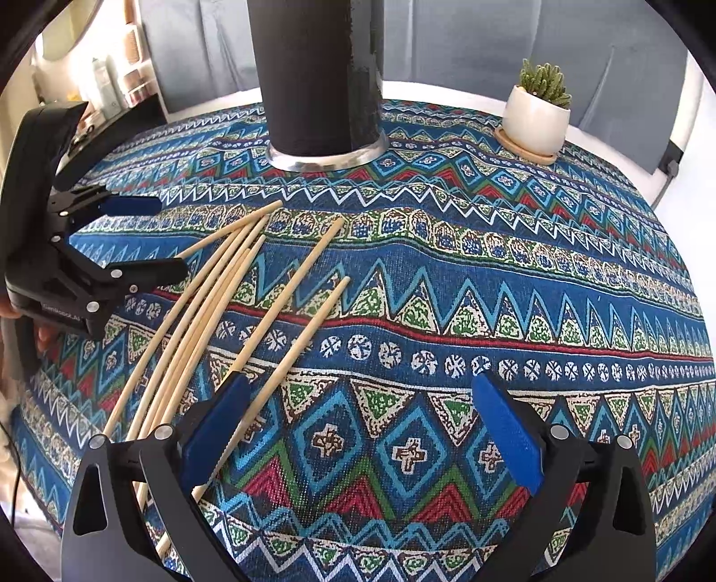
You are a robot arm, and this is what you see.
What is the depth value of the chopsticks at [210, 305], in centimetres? 13.7 cm
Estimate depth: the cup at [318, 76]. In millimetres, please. 145 mm
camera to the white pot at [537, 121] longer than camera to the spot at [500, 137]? no
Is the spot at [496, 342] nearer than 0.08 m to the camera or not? no
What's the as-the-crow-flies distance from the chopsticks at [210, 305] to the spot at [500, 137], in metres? 0.325 m
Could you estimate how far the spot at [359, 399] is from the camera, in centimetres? 11.2 cm
